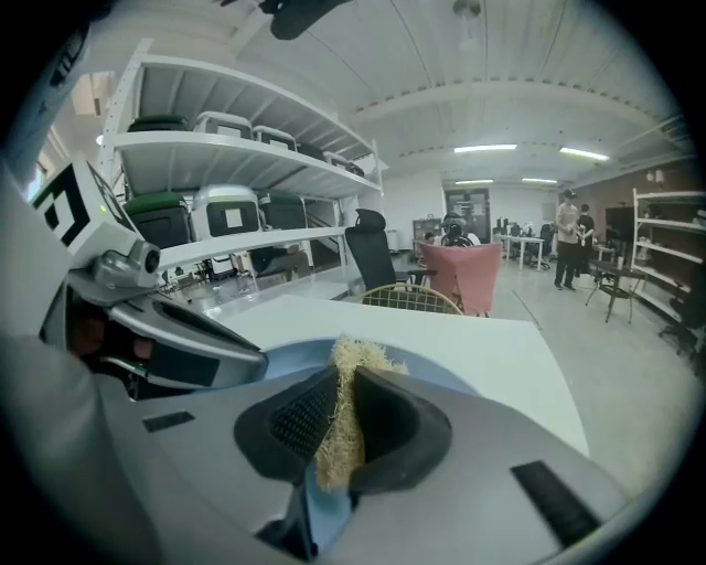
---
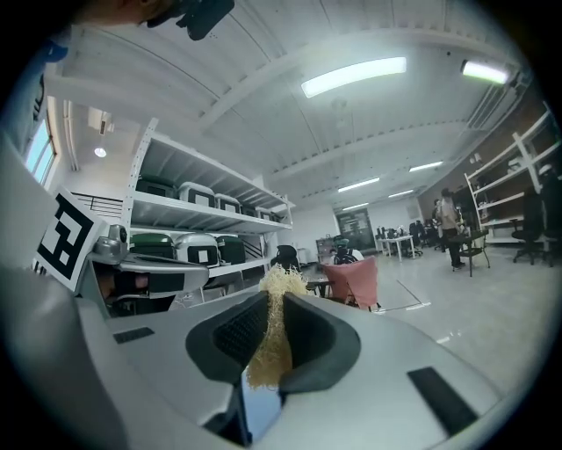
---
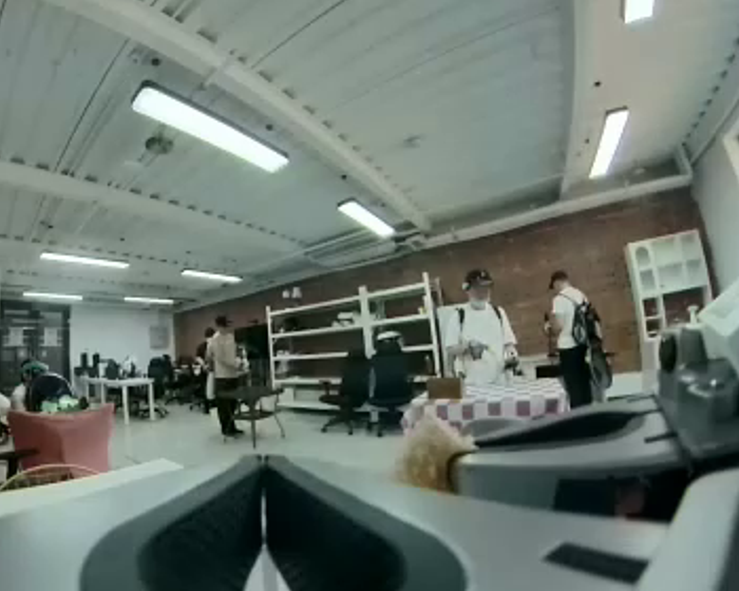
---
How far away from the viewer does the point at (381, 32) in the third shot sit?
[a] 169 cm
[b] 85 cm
a
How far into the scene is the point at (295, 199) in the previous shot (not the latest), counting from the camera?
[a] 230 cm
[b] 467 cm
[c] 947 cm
b
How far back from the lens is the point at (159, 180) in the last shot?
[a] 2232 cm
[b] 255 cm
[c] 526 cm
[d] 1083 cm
b
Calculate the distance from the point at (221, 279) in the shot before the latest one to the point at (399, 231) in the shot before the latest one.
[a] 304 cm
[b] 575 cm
b
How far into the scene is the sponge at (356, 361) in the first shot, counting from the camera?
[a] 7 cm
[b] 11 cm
b
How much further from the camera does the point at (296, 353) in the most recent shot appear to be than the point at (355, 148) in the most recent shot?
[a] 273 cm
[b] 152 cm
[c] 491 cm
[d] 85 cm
a
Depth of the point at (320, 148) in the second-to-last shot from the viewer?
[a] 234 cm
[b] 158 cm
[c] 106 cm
a
